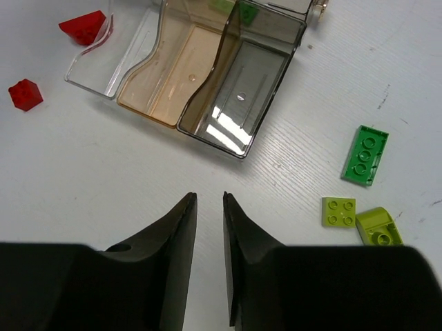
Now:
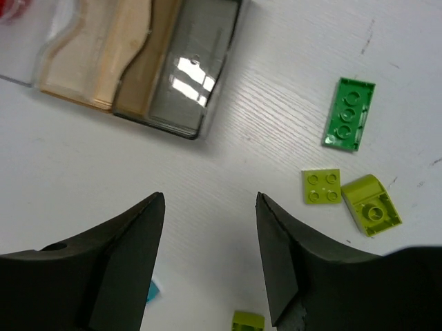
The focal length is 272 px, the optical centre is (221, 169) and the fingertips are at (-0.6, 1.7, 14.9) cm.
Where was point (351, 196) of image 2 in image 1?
[363, 223]
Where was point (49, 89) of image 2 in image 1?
[124, 103]
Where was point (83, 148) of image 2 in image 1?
[133, 156]
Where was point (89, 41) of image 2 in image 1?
[157, 70]
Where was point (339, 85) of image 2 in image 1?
[359, 131]
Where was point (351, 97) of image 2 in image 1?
[368, 142]
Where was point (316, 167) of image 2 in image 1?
[335, 196]
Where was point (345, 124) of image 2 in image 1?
[362, 162]
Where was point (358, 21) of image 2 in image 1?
[376, 83]
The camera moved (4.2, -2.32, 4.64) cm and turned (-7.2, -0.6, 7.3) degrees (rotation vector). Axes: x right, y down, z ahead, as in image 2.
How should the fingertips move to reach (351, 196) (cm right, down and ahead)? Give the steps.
In image 1: (363, 223)
Lens distortion: small
Without the rotation = (363, 223) rotated by (7.2, 0.6, -7.3) degrees = (368, 170)
Disparity in y = 170 - 196 = -26 px
Pixels from centre = 170 - 169 = 1 px
Depth = (focal length * move down - pixels from centre * move ahead) / disparity = (272 * (-2.32) - 1 * 4.64) / (-26) = (-631.04 - 4.64) / (-26) = -635.68 / (-26) = 24.4 cm
Right of the camera = (x - centre x) * depth / focal length = (351 - 221) * 24.4 / 272 = 11.7 cm
Down from the camera = (y - centre y) * depth / focal length = (196 - 169) * 24.4 / 272 = 2.4 cm
Offset = (right, down, depth) - fingertips = (11.7, 2.4, 24.4) - (-0.6, 1.7, 14.9) = (12.3, 0.7, 9.5) cm
Between the fingers? no
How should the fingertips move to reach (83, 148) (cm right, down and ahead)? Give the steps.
In image 1: (133, 156)
Lens distortion: small
Without the rotation = (133, 156) rotated by (7.2, 0.6, -7.3) degrees = (132, 133)
Disparity in x = 132 - 83 = 49 px
Pixels from centre = 132 - 221 = -89 px
Depth = (focal length * move right - pixels from centre * move ahead) / disparity = (272 * 4.2 - (-89) * 4.64) / 49 = (1142.4 - (-412.96)) / 49 = 1555.36 / 49 = 31.7 cm
Right of the camera: about -16.3 cm
Down from the camera: about -2.5 cm
Offset = (right, down, depth) - fingertips = (-16.3, -2.5, 31.7) - (-0.6, 1.7, 14.9) = (-15.7, -4.2, 16.8) cm
Between the fingers? no
